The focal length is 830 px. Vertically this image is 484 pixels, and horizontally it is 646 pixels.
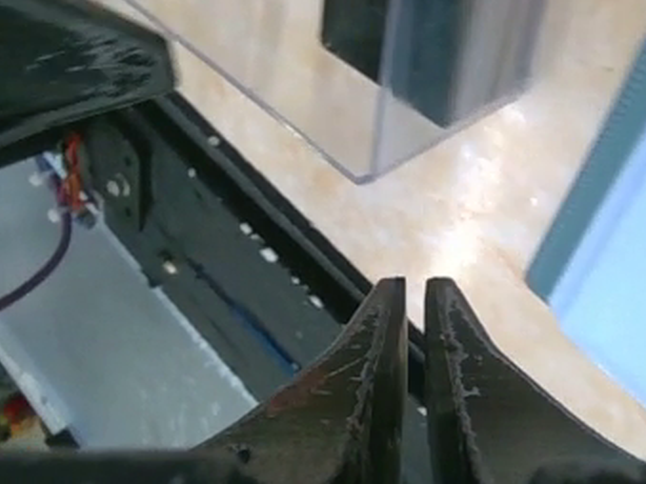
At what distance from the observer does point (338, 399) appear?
91 mm

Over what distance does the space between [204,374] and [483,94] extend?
1.140ft

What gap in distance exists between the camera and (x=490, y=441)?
7.7 cm

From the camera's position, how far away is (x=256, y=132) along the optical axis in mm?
367

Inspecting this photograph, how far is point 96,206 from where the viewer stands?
1.808 ft

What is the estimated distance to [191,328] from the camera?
0.51 m

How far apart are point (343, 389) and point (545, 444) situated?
1.01 inches

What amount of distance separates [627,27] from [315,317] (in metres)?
0.23

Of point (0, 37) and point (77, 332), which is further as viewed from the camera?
point (77, 332)

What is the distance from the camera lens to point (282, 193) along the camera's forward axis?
37.3 centimetres

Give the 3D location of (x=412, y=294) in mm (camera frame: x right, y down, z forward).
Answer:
(36, 20, 327)

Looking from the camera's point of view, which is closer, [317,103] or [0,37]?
[0,37]

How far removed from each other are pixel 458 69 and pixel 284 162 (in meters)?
0.16

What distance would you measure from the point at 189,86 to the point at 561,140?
214 mm

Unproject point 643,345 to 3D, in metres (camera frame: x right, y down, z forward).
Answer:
(0.092, 0.030, 0.228)

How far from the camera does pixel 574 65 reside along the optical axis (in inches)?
8.60

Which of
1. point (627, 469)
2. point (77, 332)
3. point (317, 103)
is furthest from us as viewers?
point (77, 332)

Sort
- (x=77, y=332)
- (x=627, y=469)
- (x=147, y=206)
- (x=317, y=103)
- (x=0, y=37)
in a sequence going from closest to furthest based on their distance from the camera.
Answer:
(x=627, y=469) → (x=0, y=37) → (x=317, y=103) → (x=147, y=206) → (x=77, y=332)

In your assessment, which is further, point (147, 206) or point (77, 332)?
point (77, 332)

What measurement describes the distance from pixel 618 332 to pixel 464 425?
0.17 metres

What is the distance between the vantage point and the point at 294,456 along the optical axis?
0.07 m

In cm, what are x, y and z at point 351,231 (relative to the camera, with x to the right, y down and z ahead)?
(1.3, -0.5, 34.3)

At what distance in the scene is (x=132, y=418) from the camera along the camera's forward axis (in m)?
0.69
